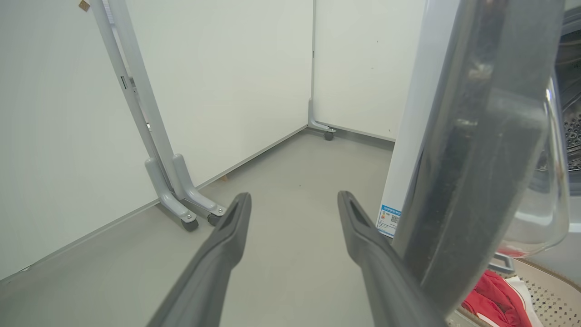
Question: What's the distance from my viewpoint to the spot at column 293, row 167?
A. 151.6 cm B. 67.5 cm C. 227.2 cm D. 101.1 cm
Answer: D.

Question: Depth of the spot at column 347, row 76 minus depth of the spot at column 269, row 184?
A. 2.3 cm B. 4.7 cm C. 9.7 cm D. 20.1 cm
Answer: D.

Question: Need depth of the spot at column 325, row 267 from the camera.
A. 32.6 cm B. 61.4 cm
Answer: B.

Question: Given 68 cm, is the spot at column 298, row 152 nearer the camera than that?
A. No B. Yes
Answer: A.

